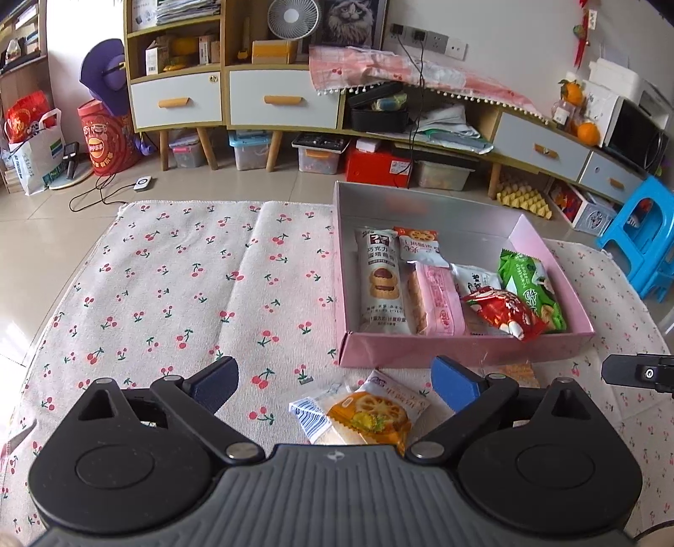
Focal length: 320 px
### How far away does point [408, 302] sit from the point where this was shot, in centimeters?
Roughly 26.5 cm.

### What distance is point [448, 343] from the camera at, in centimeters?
Its depth is about 20.6 cm.

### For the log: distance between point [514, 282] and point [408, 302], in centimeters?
Around 11.5 cm.

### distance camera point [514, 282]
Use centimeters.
Roughly 27.2 cm.

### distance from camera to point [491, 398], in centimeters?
It's about 8.0 cm away.

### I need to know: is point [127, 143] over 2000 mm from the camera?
No.

